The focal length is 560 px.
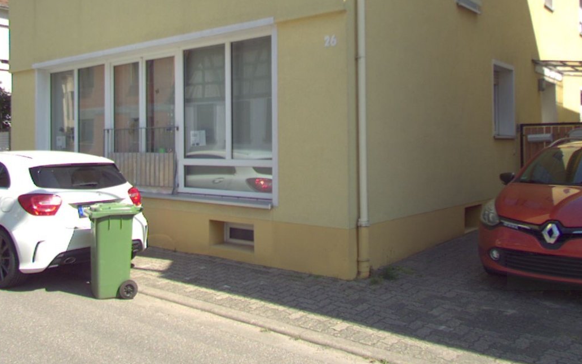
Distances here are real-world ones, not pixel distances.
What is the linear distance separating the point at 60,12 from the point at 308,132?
552 cm

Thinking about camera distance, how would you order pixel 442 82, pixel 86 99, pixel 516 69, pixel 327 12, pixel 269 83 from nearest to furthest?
1. pixel 327 12
2. pixel 269 83
3. pixel 442 82
4. pixel 86 99
5. pixel 516 69

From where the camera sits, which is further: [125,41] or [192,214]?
[125,41]

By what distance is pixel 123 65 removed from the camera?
8.91 metres

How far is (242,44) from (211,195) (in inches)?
79.4

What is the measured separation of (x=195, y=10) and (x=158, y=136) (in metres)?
2.06

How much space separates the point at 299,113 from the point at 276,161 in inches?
31.5

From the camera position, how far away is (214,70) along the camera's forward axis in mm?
7800

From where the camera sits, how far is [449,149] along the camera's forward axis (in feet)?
27.3

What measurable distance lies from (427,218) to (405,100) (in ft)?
5.20

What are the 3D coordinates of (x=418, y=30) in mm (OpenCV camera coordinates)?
(1642, -1916, 7440)

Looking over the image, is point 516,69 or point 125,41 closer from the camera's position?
point 125,41

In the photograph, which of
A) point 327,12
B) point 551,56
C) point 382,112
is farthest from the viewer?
point 551,56

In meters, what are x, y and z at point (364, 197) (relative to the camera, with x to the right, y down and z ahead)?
(0.77, 0.15, 6.28)

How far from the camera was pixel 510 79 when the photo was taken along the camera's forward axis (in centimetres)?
1101

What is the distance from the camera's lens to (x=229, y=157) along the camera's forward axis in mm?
7757

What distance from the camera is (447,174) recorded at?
827 centimetres

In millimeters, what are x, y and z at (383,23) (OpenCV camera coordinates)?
(1075, -1807, 6653)

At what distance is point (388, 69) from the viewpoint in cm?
678

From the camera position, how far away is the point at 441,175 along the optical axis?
26.5ft

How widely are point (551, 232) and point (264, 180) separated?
4.21m

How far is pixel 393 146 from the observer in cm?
691

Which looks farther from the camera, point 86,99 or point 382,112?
point 86,99
